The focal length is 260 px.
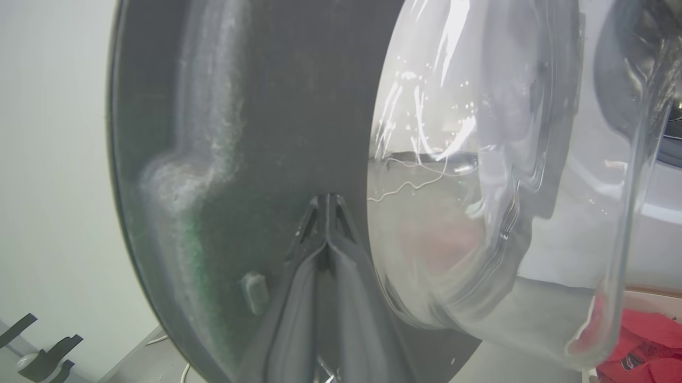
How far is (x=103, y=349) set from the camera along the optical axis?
0.645m

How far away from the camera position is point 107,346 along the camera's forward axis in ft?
2.136

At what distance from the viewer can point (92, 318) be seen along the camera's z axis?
0.622m

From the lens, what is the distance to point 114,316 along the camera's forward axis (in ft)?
2.152
